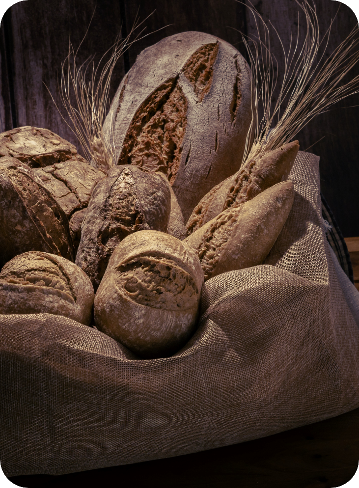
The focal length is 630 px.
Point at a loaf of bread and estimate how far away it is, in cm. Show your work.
Position in the image: (184, 113)
Opposite edges: (184, 220), (196, 32)
Span in pixels = √((196 − 184)² + (220 − 32)²) = 188 px
Actual span ≈ 25.8 cm
Distance from the camera = focal length × actual span / span in pixels = 630 × 25.8 / 188 = 86.5 cm
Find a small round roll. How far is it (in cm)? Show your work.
Position in the image: (150, 294)
Opposite edges: (141, 356), (159, 232)
Span in pixels = √((159 − 141)² + (356 − 232)²) = 125 px
Actual span ≈ 12.1 cm
Distance from the camera = focal length × actual span / span in pixels = 630 × 12.1 / 125 = 61.0 cm
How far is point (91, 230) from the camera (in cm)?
69.7
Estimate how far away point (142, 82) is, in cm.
89.5
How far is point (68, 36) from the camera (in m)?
1.101
